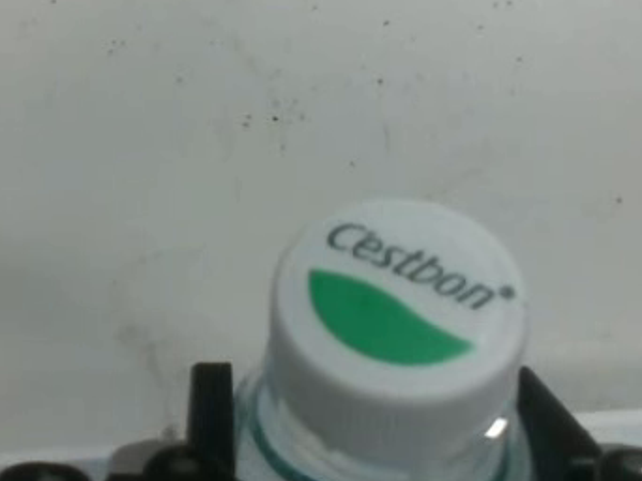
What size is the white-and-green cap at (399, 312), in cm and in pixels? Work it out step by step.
Actual size ≈ 3.7 cm
Opposite edges: (370, 460), (421, 203)
Size in pixels = √((421 - 370)² + (460 - 203)²) = 262 px
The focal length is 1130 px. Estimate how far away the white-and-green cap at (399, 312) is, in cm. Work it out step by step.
Distance from the camera = focal length · actual size / size in pixels = 1130 · 3.7 / 262 = 16.0 cm
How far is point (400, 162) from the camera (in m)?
0.403
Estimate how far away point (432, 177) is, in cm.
39.8
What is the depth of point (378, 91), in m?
0.424
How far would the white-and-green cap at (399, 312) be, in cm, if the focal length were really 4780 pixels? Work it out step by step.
Distance from the camera = focal length · actual size / size in pixels = 4780 · 3.7 / 262 = 67.5 cm
